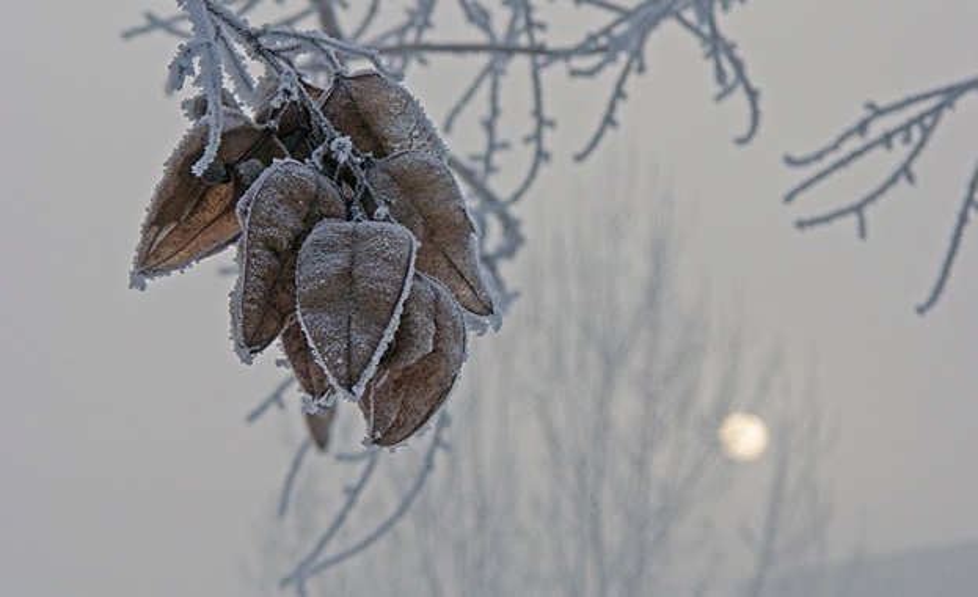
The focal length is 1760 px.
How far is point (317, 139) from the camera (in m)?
0.408
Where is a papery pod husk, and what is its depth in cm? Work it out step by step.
Location: (275, 249)
Edge pixels: (242, 358), (302, 164)
Size in pixels = √((302 - 242)² + (358 - 164)²) = 203 px
Actual size ≈ 4.4 cm
Distance from the camera = focal length × actual size / size in pixels = 1760 × 4.4 / 203 = 38.1 cm
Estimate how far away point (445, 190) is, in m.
0.401
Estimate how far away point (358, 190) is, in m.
0.395
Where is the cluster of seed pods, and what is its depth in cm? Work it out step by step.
Location: (332, 245)
Edge pixels: (228, 101), (445, 396)
Size in pixels = √((445 - 228)² + (396 - 101)²) = 366 px
Actual size ≈ 8.1 cm
Distance from the camera = focal length × actual size / size in pixels = 1760 × 8.1 / 366 = 39.0 cm
